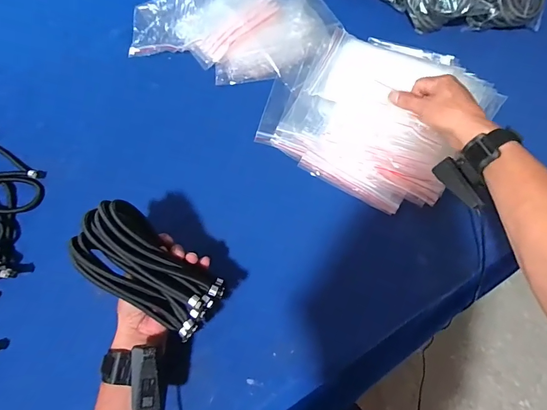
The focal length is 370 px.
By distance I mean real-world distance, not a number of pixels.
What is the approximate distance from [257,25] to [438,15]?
1.049 ft

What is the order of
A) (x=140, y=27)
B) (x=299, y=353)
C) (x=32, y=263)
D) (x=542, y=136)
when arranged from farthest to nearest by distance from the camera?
(x=140, y=27), (x=542, y=136), (x=32, y=263), (x=299, y=353)

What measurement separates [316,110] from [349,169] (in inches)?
4.94

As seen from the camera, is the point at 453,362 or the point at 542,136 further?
the point at 453,362

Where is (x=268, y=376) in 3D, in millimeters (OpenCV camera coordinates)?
(-6, 222, 478)

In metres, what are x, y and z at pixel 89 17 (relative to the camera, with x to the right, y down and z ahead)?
(-0.474, -0.485, 0.954)

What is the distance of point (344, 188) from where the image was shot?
1.835 ft

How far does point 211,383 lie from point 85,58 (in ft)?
2.812

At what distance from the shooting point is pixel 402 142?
52.7 centimetres

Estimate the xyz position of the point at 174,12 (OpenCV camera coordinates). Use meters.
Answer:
(-0.191, -0.371, 0.713)

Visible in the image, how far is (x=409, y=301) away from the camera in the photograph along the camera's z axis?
50.9cm

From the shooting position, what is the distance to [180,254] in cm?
45.4

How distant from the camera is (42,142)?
64.0cm

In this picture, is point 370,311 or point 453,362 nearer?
point 370,311

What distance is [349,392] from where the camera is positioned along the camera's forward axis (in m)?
0.512

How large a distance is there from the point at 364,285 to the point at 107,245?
336 millimetres

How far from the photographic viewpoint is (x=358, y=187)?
1.795ft

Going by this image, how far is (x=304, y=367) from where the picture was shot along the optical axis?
0.482 meters

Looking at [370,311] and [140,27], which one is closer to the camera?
[370,311]

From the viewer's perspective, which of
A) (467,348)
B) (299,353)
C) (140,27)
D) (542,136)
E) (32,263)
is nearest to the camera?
(299,353)

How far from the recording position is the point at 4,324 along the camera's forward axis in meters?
0.533

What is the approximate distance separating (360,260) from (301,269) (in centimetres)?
8.4

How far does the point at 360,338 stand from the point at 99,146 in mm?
517
